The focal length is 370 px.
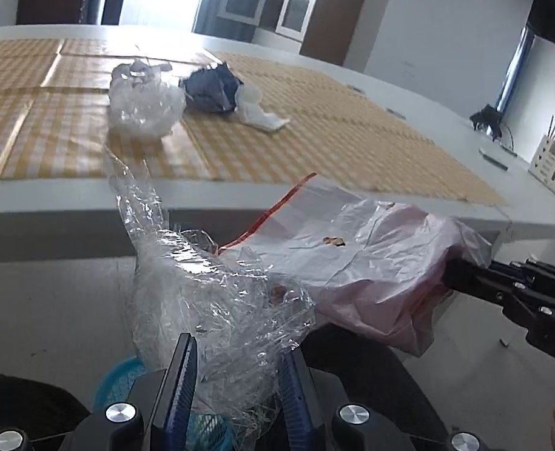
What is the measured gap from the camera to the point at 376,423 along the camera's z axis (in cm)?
7.5

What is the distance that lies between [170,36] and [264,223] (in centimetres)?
99.6

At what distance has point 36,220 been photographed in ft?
0.725

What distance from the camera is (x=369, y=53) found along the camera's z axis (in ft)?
8.250

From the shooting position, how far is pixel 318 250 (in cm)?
29.2

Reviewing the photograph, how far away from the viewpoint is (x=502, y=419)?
1159 mm

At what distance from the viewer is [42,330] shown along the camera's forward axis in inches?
33.43

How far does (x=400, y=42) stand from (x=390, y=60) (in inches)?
6.81

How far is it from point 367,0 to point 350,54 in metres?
0.486

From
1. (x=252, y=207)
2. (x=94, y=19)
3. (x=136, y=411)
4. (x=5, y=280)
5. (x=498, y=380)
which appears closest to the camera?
(x=136, y=411)

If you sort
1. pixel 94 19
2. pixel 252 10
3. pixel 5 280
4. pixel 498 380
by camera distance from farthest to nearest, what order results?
pixel 252 10
pixel 94 19
pixel 498 380
pixel 5 280

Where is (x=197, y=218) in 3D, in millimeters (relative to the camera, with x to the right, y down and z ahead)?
(-61, -6, 280)

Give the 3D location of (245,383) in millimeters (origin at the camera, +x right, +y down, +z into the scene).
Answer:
(-10, 55, 122)

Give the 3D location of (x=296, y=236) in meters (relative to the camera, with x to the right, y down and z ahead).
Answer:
(0.016, 0.008, 0.299)

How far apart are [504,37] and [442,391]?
3.355 meters

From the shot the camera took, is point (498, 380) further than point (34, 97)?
Yes

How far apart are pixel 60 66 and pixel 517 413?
188.7 cm

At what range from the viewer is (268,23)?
2.916m

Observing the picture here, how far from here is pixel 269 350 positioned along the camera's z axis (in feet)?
0.408

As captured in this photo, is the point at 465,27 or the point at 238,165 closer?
the point at 238,165

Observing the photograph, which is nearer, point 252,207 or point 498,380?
point 252,207

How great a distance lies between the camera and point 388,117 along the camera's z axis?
2.767ft

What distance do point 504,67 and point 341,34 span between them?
6.072ft
